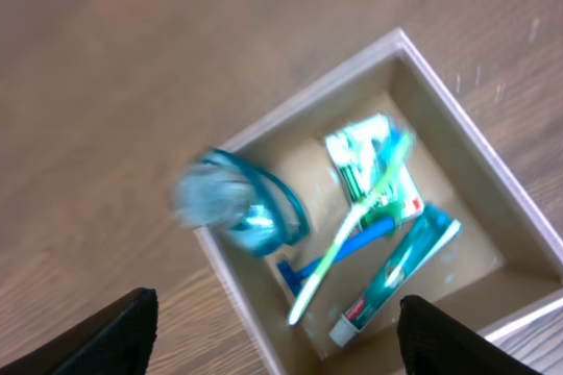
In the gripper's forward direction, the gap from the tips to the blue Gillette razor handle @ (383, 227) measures 16.3 centimeters.
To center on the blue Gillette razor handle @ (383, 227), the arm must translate right.
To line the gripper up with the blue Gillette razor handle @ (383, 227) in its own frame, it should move 8.7 centimeters to the right and 7.7 centimeters down.
